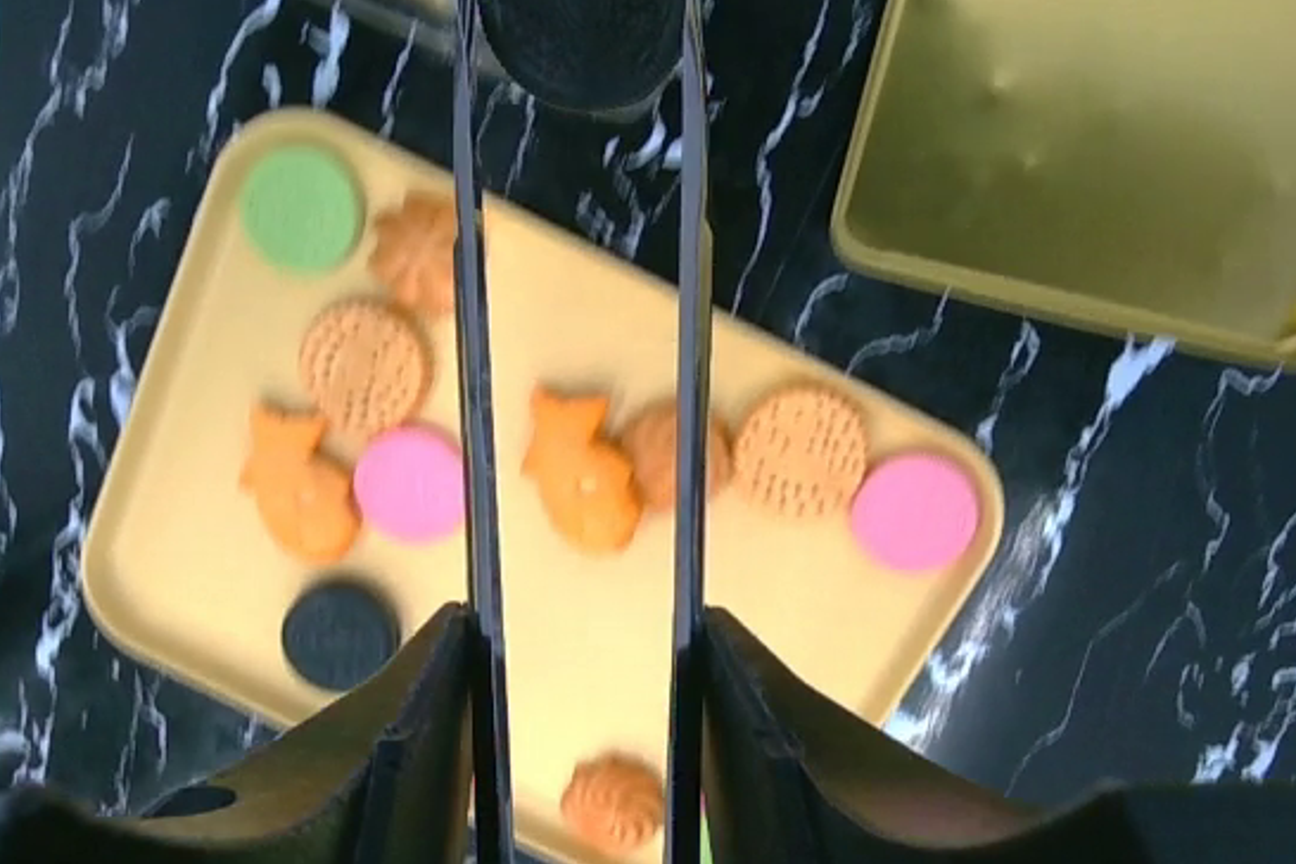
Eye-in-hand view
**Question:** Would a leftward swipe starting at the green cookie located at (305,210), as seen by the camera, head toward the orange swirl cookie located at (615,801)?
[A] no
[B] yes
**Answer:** [A]

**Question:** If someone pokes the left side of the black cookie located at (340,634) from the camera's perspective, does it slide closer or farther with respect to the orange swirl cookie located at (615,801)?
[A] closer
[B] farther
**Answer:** [A]

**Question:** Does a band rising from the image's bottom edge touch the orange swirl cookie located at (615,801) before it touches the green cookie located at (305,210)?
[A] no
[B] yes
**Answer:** [B]

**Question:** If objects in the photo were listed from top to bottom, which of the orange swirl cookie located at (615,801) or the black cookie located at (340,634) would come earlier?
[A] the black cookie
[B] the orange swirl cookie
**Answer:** [A]

